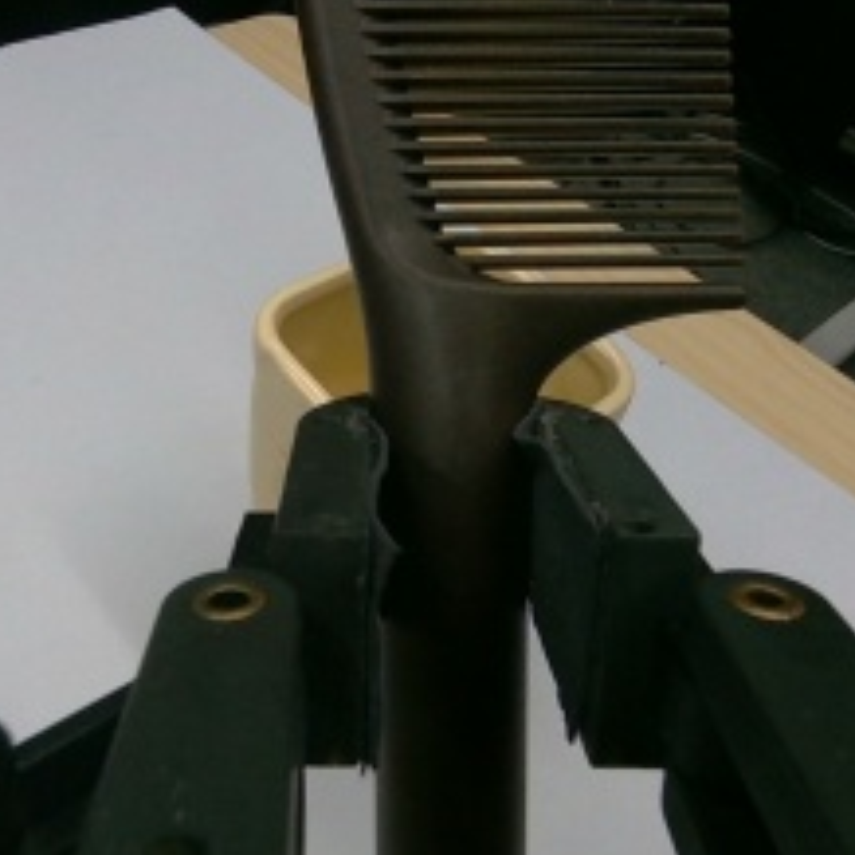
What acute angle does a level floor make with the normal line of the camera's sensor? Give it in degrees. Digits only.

48

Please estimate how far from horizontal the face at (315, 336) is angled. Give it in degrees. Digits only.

84

